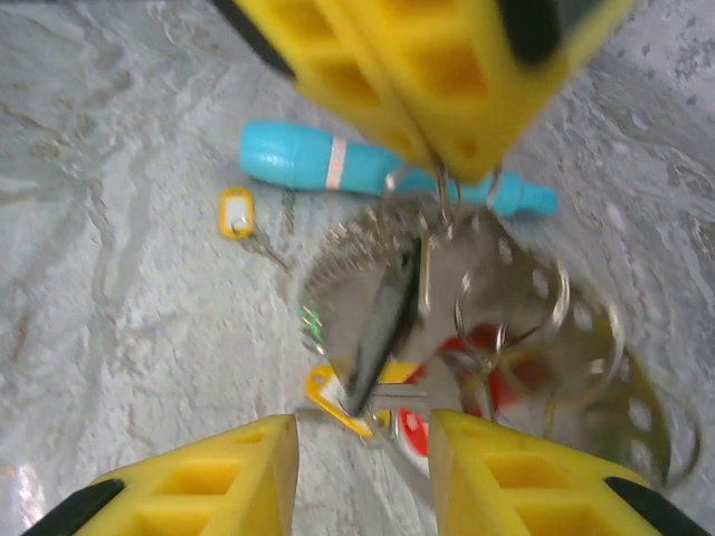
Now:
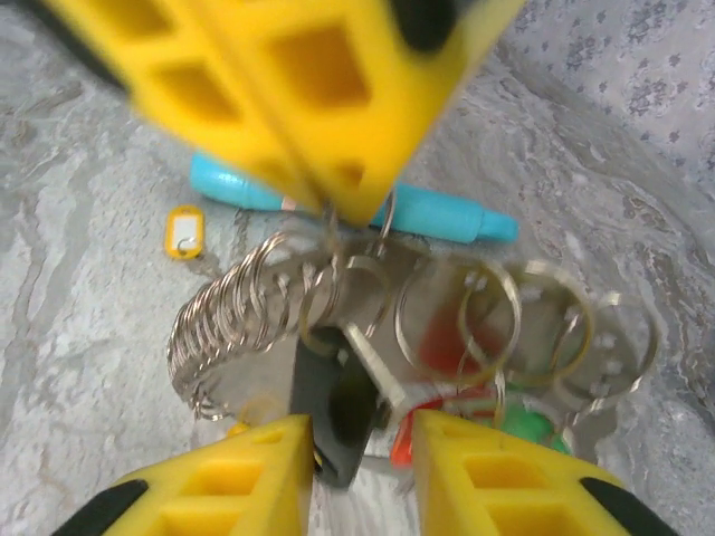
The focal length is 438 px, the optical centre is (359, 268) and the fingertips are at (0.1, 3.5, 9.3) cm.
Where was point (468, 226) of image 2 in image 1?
[508, 199]
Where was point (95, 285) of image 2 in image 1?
[160, 264]
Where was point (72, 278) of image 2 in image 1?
[138, 258]
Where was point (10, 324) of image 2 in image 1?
[90, 300]
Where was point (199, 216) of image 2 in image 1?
[248, 197]
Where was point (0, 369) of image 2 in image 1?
[86, 339]
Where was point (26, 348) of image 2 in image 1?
[105, 321]
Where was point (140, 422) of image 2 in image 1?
[209, 386]
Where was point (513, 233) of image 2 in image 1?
[553, 206]
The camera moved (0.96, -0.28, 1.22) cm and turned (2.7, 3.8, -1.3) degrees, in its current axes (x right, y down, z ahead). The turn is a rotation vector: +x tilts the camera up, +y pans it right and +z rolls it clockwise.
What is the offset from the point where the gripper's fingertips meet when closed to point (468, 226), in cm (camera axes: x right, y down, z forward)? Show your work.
Same point in image 1: (508, 199)
Lens distortion: small
Corrected for the turn = (508, 199) rotated by (-2.7, -3.8, 1.3) degrees = (477, 224)
Disparity in x = 477 - 468 = 9 px, too small to triangulate
Estimated depth: about 31.0 cm
Right of the camera = (x - centre x) * depth / focal length = (468 - 359) * 31.0 / 438 = 7.7 cm
Down from the camera = (y - centre y) * depth / focal length = (226 - 268) * 31.0 / 438 = -3.0 cm
From the fingertips = (right, down, depth) - fingertips = (7.7, -3.0, 31.0) - (0.1, 3.5, 9.3) = (7.6, -6.5, 21.7) cm
Would the fingertips close on that exact spot? no
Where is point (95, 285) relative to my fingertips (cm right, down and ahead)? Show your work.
Same point in image 1: (160, 264)
Lens distortion: small
Corrected for the turn = (160, 264) rotated by (-2.7, -3.8, 1.3) degrees = (124, 280)
Disparity in x = 124 - 95 = 29 px
Pixels from centre = 124 - 359 = -235 px
Depth = (focal length * move right - pixels from centre * move ahead) / disparity = (438 * 0.96 - (-235) * 1.22) / 29 = (420.48 - (-286.7)) / 29 = 707.18 / 29 = 24.4 cm
Right of the camera: about -14.9 cm
Down from the camera: about 0.9 cm
From the fingertips = (right, down, depth) - fingertips = (-14.9, 0.9, 24.4) - (0.1, 3.5, 9.3) = (-15.0, -2.6, 15.1) cm
Would the fingertips close on that exact spot? no
